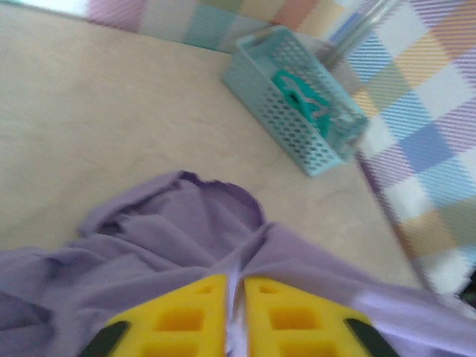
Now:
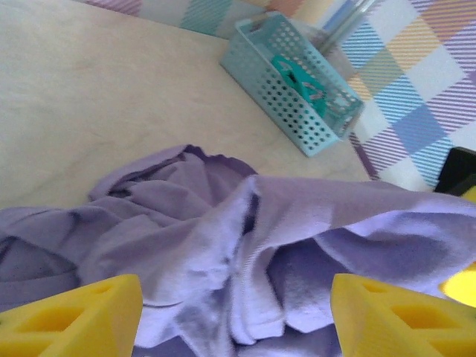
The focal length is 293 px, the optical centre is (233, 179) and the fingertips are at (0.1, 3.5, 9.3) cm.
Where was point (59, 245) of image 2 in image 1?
[35, 293]
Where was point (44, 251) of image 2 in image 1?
[19, 300]
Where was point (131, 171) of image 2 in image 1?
[122, 202]
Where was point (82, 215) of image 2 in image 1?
[62, 260]
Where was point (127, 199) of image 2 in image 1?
[115, 236]
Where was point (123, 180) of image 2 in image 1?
[114, 212]
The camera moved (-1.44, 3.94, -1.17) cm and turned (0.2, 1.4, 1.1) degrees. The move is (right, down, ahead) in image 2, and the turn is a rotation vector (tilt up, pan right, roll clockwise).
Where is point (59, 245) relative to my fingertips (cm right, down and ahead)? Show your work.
In image 1: (35, 293)
Lens distortion: small
With the camera's turn undone = (35, 293) rotated by (-0.2, -1.4, -1.1) degrees = (26, 300)
Disparity in y = 300 - 245 = 55 px
Pixels from centre = 300 - 179 = 121 px
Depth = (focal length * move down - pixels from centre * move ahead) / disparity = (293 * 3.94 - 121 * (-1.17)) / 55 = (1154.42 - (-141.57)) / 55 = 1295.99 / 55 = 23.6 cm
Right of the camera: about -14.3 cm
Down from the camera: about 5.3 cm
From the fingertips = (right, down, depth) - fingertips = (-14.3, 5.3, 23.6) - (0.1, 3.5, 9.3) = (-14.4, 1.8, 14.3) cm
Between the fingers? no
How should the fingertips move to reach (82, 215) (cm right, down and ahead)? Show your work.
In image 1: (62, 260)
Lens distortion: small
With the camera's turn undone = (62, 260) rotated by (-0.2, -1.4, -1.1) degrees = (54, 266)
Disparity in y = 266 - 215 = 51 px
Pixels from centre = 266 - 179 = 87 px
Depth = (focal length * move down - pixels from centre * move ahead) / disparity = (293 * 3.94 - 87 * (-1.17)) / 51 = (1154.42 - (-101.79)) / 51 = 1256.21 / 51 = 24.6 cm
Right of the camera = (x - centre x) * depth / focal length = (82 - 233) * 24.6 / 293 = -12.7 cm
Down from the camera = (y - centre y) * depth / focal length = (215 - 179) * 24.6 / 293 = 3.0 cm
From the fingertips = (right, down, depth) - fingertips = (-12.7, 3.0, 24.6) - (0.1, 3.5, 9.3) = (-12.8, -0.5, 15.3) cm
Between the fingers? no
